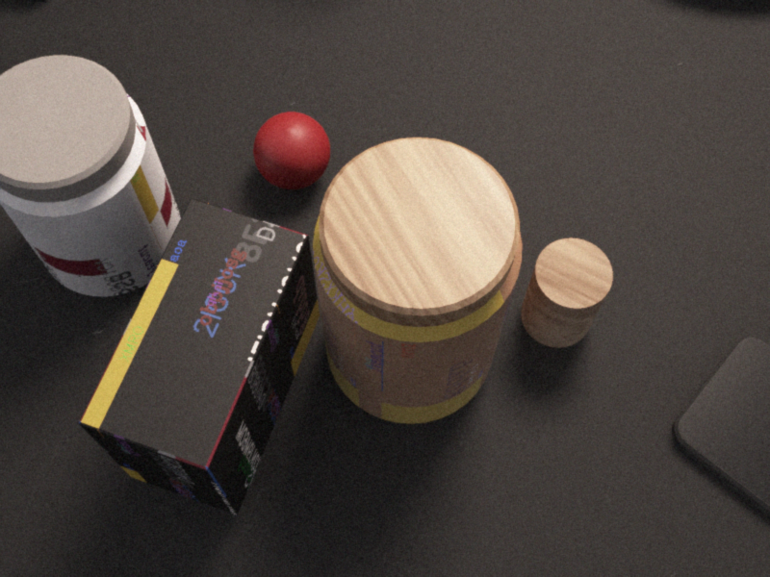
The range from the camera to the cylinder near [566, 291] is 44.9 cm.
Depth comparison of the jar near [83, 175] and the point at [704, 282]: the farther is the point at [704, 282].
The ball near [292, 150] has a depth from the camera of 49.4 cm.
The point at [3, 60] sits 56.0 cm from the camera.
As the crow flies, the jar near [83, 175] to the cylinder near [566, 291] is 21.5 cm.
